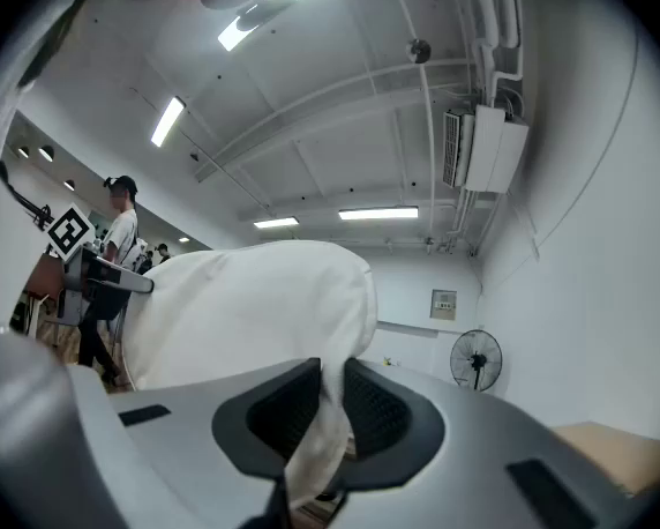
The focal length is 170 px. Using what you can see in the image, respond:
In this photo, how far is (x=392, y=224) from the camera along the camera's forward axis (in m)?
3.296

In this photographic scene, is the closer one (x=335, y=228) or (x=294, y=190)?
(x=294, y=190)

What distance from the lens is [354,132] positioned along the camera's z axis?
2.029m

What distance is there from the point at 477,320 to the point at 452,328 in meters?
0.454

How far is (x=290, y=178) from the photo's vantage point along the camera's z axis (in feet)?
10.168

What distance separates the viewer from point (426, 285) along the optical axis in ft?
10.030

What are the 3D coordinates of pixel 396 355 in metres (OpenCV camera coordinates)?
(1.226, 1.660, 2.856)

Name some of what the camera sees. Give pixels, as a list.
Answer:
- cushion cloth (325, 423)

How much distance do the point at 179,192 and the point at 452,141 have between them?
495.7 cm

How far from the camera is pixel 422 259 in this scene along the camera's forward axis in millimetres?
3284

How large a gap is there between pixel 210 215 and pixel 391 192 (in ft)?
13.776

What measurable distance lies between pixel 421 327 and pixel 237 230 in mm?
5065

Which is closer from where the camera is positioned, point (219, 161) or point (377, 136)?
point (377, 136)

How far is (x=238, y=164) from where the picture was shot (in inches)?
108.75

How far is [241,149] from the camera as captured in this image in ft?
8.203

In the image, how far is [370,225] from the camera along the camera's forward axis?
3.560 m

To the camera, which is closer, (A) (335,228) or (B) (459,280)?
(B) (459,280)

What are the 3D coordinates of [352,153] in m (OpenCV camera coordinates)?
(0.325, -1.634, 2.320)
